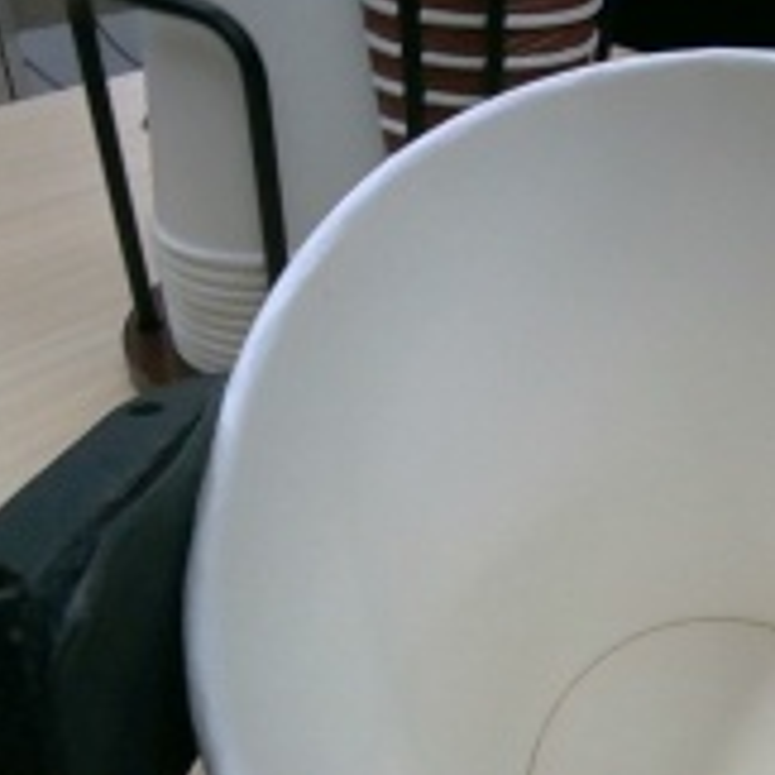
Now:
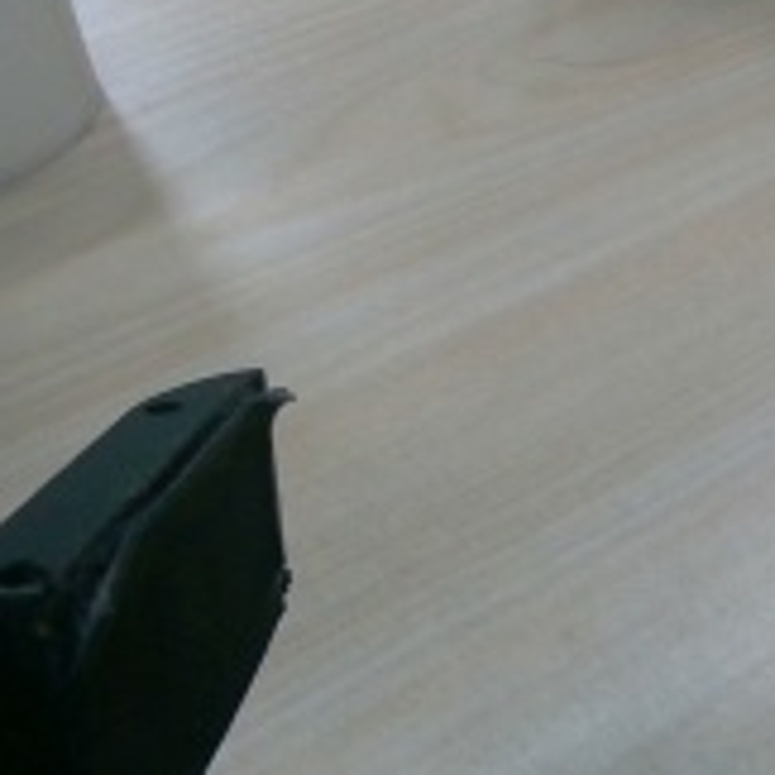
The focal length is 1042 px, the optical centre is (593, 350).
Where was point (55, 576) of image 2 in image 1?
on the gripper
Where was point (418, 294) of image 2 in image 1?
out of view
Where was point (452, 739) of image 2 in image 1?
out of view
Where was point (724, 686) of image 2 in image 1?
out of view
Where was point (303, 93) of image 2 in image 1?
out of view
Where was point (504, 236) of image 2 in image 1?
hidden
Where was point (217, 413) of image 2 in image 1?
on the gripper
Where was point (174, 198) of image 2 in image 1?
out of view
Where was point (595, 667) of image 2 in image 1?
out of view
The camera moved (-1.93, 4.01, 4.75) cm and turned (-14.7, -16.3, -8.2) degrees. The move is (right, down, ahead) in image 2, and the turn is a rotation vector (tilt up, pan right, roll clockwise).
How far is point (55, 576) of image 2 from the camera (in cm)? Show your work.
Same point in image 1: it moves with the camera, so can't triangulate
Estimated depth: about 6.3 cm
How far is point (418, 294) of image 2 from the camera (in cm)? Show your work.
Same point in image 1: out of view, so can't triangulate
Estimated depth: about 19.9 cm
